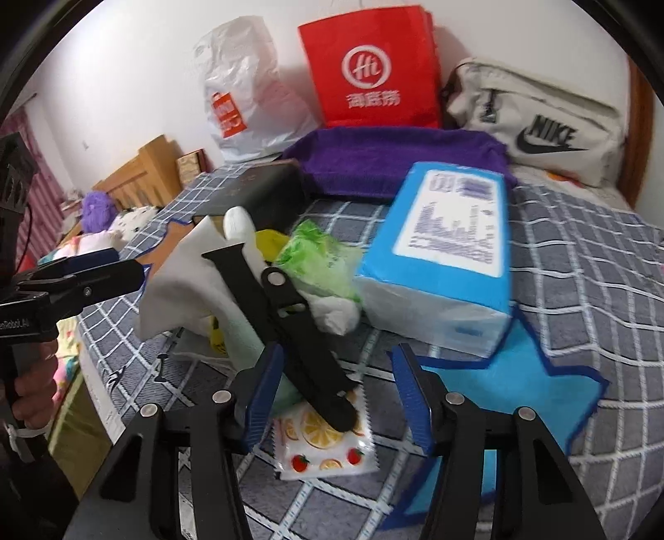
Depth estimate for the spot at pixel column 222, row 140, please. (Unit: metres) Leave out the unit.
0.471
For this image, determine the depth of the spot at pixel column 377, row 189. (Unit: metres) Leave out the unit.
0.265
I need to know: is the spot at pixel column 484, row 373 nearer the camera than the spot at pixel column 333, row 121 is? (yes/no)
Yes
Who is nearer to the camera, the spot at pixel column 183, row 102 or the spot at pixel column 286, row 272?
spot at pixel column 286, row 272
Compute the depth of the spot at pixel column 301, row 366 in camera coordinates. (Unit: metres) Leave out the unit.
0.140
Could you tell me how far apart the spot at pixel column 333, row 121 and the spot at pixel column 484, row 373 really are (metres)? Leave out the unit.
0.494
